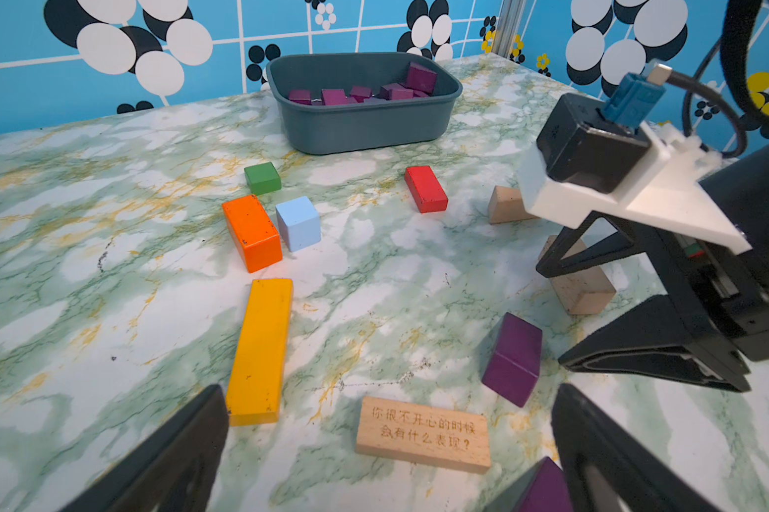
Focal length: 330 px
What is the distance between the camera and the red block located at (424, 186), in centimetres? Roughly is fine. 36 cm.
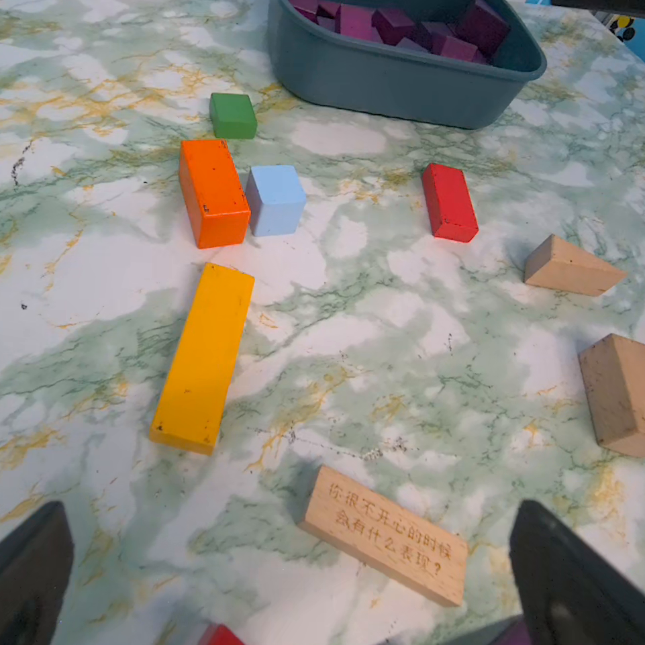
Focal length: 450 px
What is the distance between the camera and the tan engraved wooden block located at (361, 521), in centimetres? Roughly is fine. 20 cm.
